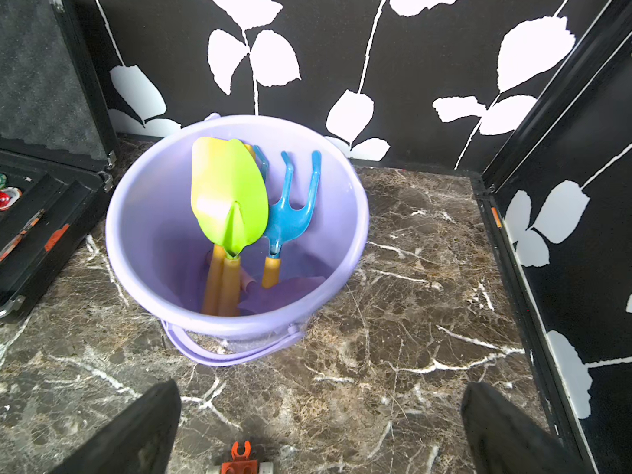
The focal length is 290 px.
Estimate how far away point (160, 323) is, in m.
0.357
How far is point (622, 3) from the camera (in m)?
0.359
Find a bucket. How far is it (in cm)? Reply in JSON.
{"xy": [158, 243], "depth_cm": 27.4}
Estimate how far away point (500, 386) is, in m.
0.358
